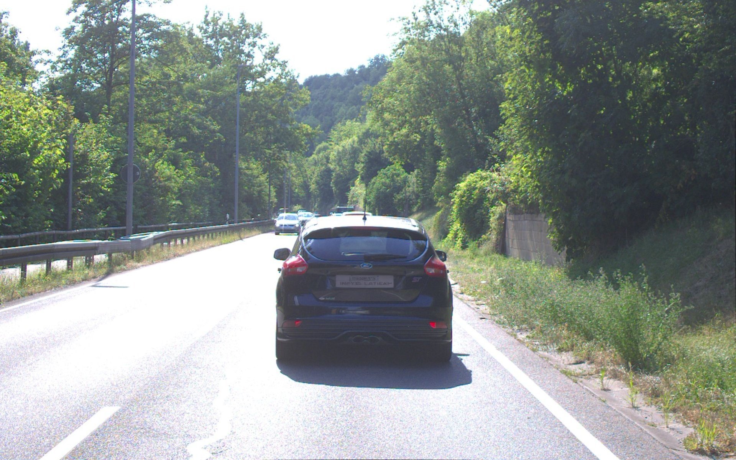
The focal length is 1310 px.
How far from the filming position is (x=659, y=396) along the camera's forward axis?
10.8 metres

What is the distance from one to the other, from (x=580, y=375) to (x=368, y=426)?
3831 millimetres

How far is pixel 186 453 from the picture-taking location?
8192 millimetres

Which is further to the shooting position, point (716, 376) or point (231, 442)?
point (716, 376)

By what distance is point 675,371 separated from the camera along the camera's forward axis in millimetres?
11689

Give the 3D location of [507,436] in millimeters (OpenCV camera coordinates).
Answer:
(962, 1421, 8922)

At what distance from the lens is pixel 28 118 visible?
122 ft

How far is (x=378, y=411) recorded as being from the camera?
33.3 feet

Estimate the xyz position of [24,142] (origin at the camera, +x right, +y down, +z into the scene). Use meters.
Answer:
(-8.47, -2.05, 32.63)

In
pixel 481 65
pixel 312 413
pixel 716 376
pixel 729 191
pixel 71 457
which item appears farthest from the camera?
pixel 481 65

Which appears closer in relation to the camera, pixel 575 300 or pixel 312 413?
pixel 312 413

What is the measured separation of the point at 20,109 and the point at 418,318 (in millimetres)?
27020

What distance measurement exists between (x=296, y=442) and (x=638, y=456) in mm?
2214

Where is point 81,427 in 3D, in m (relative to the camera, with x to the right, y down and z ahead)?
(-1.96, 1.39, 9.07)

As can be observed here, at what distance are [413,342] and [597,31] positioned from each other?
11771 mm

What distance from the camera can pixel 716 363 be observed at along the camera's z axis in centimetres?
1112

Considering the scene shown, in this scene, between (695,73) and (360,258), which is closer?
(360,258)

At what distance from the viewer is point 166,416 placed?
9.62 m

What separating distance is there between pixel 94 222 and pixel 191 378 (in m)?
34.0

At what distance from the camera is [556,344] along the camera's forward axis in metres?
15.4

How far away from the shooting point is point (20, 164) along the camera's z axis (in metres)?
37.5

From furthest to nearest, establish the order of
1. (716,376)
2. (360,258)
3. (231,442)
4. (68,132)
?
(68,132) → (360,258) → (716,376) → (231,442)

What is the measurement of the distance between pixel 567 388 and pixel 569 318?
5039mm
